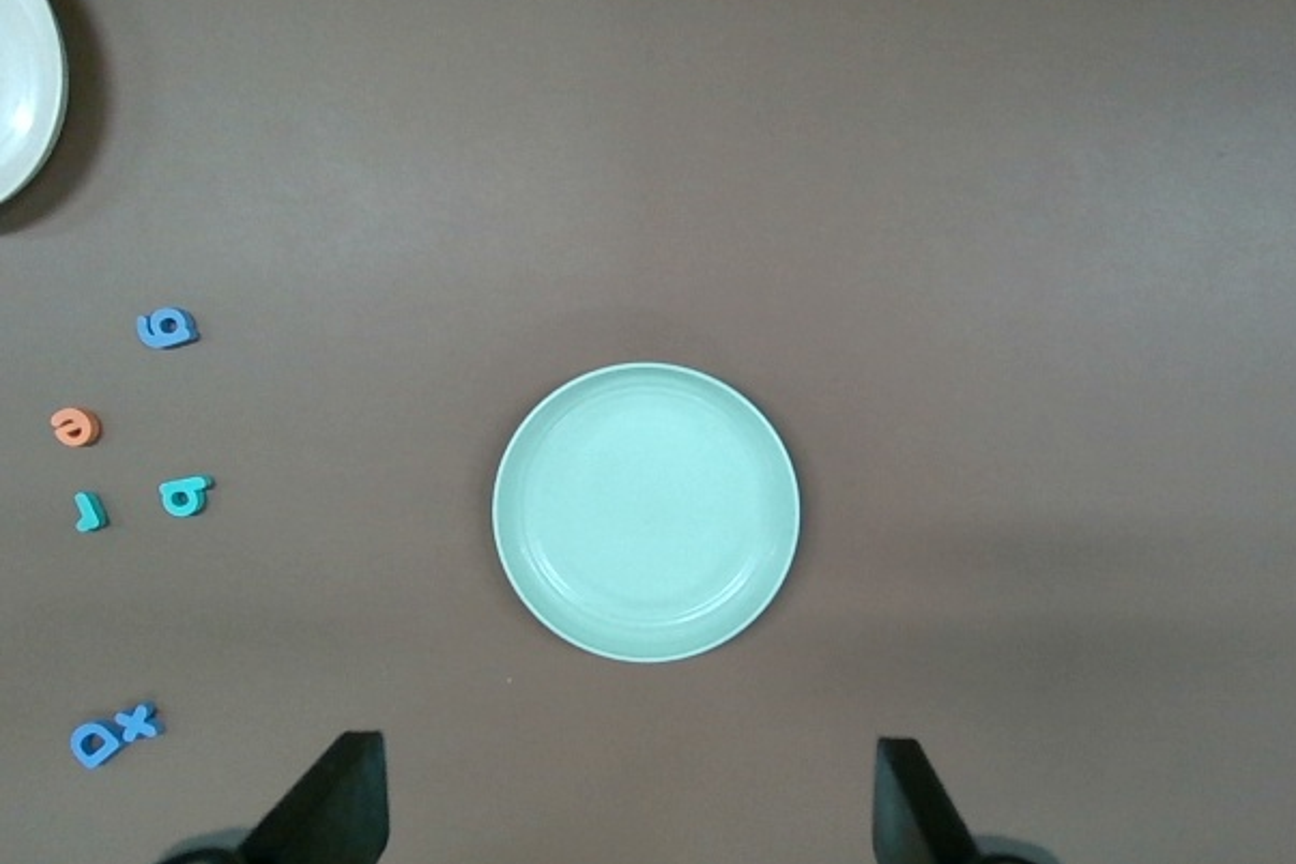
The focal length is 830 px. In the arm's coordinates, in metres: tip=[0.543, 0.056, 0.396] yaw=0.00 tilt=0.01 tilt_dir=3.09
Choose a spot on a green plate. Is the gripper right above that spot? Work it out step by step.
Green plate: pixel (645, 512)
Going straight down, the gripper lands at: (680, 474)
Offset right in the image: about -0.024 m
Offset up in the image: about -0.026 m
Image right, in the arm's axes = (cos(yaw), sin(yaw)) = (cos(0.00), sin(0.00)) = (1.000, 0.000)
Image up, in the arm's axes = (-sin(yaw), cos(yaw)) = (0.000, 1.000)
Move = offset right * image right + offset up * image up = -0.024 * (1.000, 0.000) + (-0.026) * (0.000, 1.000) = (-0.024, -0.026) m
Goal = tip + move = (0.543, 0.056) + (-0.024, -0.026) = (0.519, 0.030) m
Length of the move = sqrt((-0.024)^2 + (-0.026)^2) = 0.035 m
Lined up (within 0.02 m)? 0.035 >= 0.02, so no
